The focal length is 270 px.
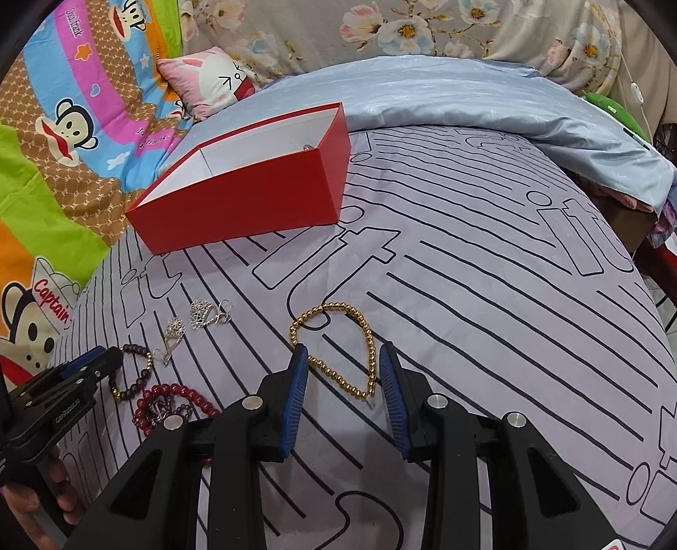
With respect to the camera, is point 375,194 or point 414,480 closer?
point 414,480

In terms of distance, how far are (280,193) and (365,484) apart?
0.642 feet

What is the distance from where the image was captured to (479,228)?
17.8 centimetres

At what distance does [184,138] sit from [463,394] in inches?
32.51

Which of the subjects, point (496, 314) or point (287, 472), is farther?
point (496, 314)

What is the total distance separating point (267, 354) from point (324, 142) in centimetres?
15.5

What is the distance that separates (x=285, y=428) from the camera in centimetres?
7.0

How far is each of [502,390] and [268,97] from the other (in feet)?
2.977

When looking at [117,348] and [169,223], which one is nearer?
[117,348]

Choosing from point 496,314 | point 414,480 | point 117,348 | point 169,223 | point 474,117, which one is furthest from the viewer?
point 474,117

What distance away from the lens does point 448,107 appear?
31.8cm

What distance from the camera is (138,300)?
214mm

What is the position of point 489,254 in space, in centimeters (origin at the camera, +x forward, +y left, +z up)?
(16.0, -10.1, 1.5)

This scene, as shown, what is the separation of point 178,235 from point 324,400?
0.219 metres

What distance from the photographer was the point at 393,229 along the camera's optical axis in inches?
7.73

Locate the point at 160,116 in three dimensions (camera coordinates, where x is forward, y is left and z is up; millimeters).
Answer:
(613, 577, 521)

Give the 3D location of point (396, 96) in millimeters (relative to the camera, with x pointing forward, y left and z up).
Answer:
(384, -98, 312)

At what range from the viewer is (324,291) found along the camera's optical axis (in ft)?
0.562

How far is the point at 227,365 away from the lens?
0.150 metres

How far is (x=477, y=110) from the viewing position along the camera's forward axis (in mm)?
308

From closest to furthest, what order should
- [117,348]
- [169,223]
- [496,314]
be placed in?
[496,314] → [117,348] → [169,223]

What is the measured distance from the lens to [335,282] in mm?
175

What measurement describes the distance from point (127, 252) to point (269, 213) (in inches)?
10.10
